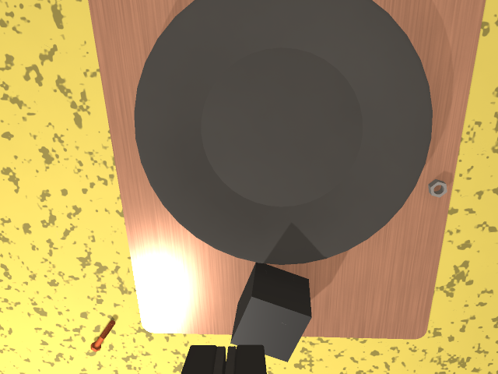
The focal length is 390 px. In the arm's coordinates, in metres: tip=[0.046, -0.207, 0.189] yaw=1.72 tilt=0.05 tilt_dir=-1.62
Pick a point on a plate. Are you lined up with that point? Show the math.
Plate: pixel (283, 125)
Going straight down, the gripper lands at: (270, 130)
Gap right in the image ~ 0.011 m
Gap up in the image ~ 0.004 m
Image right, in the arm's axes = (cos(yaw), sin(yaw)) = (cos(1.72), sin(1.72)) = (-0.149, 0.989)
Image up, in the arm's axes = (-sin(yaw), cos(yaw)) = (-0.989, -0.149)
Move = gap right * image right + gap up * image up = 0.011 * (-0.149, 0.989) + 0.004 * (-0.989, -0.149) = (-0.006, 0.010) m
New position = tip + move = (0.046, -0.207) + (-0.006, 0.010) = (0.040, -0.197) m
Length of the move = sqrt((-0.006)**2 + 0.010**2) = 0.012 m
Lined up (within 0.02 m)? 0.012 < 0.02, so yes
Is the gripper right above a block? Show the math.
Block: pixel (272, 311)
Going straight down, the gripper lands at: (270, 130)
Gap right in the image ~ 0.004 m
Gap up in the image ~ -0.141 m
Image right, in the arm's axes = (cos(yaw), sin(yaw)) = (cos(1.72), sin(1.72)) = (-0.149, 0.989)
Image up, in the arm's axes = (-sin(yaw), cos(yaw)) = (-0.989, -0.149)
Move = gap right * image right + gap up * image up = 0.004 * (-0.149, 0.989) + (-0.141) * (-0.989, -0.149) = (0.139, 0.025) m
New position = tip + move = (0.046, -0.207) + (0.139, 0.025) = (0.185, -0.182) m
Length of the move = sqrt(0.139**2 + 0.025**2) = 0.141 m
Lined up (within 0.02 m)? 0.141 >= 0.02, so no
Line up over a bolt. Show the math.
Bolt: pixel (98, 343)
Going straight down, the gripper lands at: (270, 130)
Gap right in the image ~ -0.181 m
Gap up in the image ~ -0.227 m
Image right, in the arm's axes = (cos(yaw), sin(yaw)) = (cos(1.72), sin(1.72)) = (-0.149, 0.989)
Image up, in the arm's axes = (-sin(yaw), cos(yaw)) = (-0.989, -0.149)
Move = gap right * image right + gap up * image up = -0.181 * (-0.149, 0.989) + (-0.227) * (-0.989, -0.149) = (0.251, -0.145) m
New position = tip + move = (0.046, -0.207) + (0.251, -0.145) = (0.297, -0.352) m
Length of the move = sqrt(0.251**2 + (-0.145)**2) = 0.290 m
Lined up before moving (within 0.02 m)? 0.290 >= 0.02, so no
